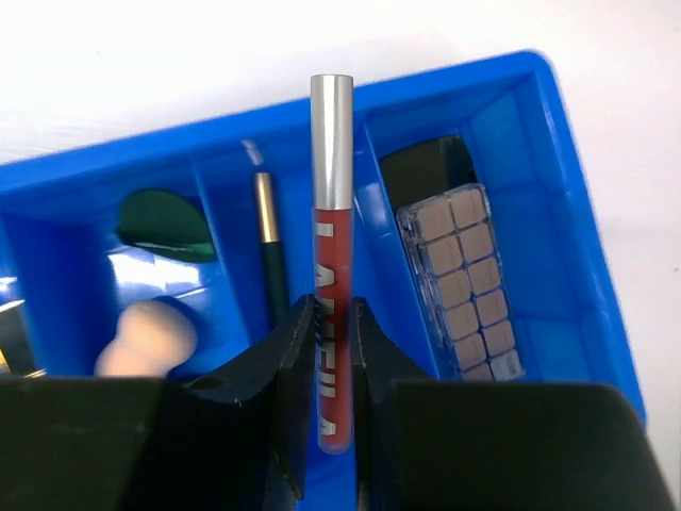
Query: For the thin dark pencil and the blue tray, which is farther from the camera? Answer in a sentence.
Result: When the thin dark pencil and the blue tray are compared by camera distance, the farther is the thin dark pencil.
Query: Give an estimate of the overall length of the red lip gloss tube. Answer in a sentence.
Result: At full length, the red lip gloss tube measures close to 12.7 centimetres.
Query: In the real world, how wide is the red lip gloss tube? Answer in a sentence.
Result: For the red lip gloss tube, the width is 1.2 centimetres.
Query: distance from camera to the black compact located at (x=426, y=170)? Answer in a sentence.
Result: The distance between the lens and the black compact located at (x=426, y=170) is 24.7 centimetres.
